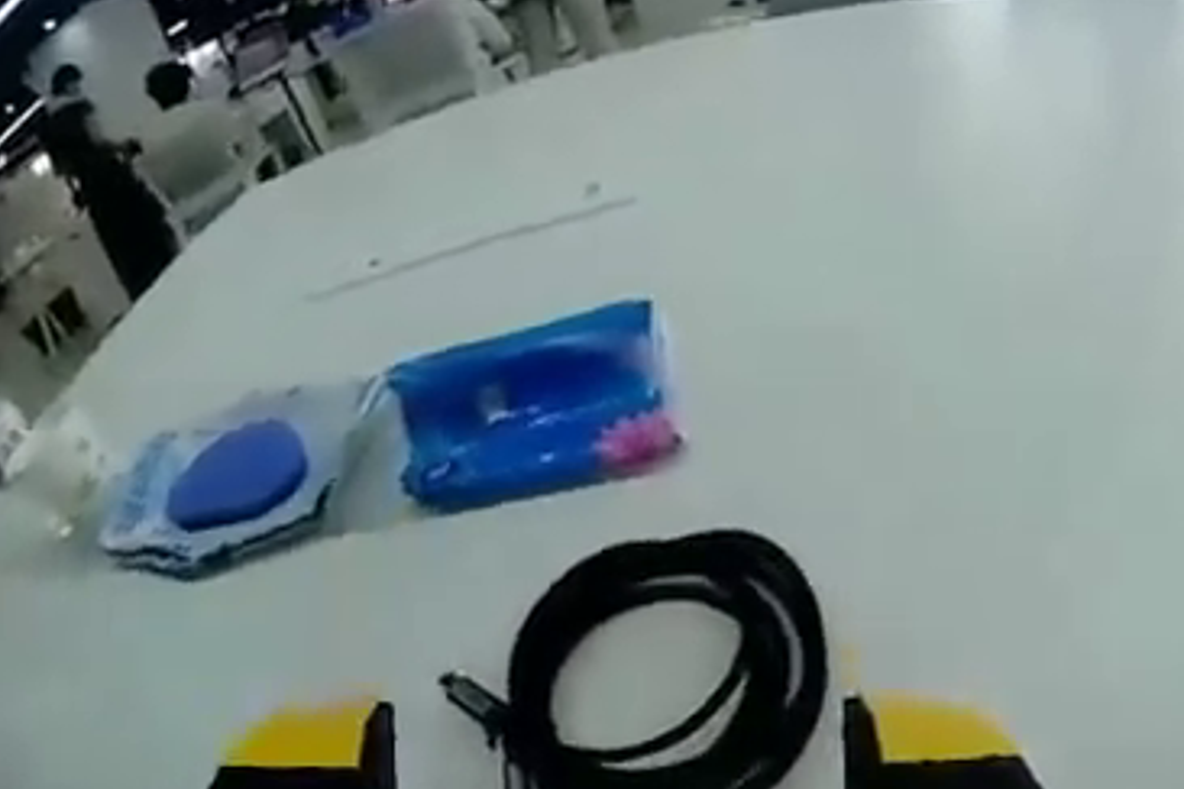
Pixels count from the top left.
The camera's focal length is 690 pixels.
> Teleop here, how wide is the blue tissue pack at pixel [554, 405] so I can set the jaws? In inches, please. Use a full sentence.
Measured across, the blue tissue pack at pixel [554, 405] comes to 2.8 in.
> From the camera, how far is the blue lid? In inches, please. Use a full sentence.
The blue lid has a depth from the camera of 13.8 in.
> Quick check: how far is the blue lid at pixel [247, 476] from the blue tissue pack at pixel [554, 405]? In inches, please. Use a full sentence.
Going straight from the blue lid at pixel [247, 476] to the blue tissue pack at pixel [554, 405] covers 7.5 in.
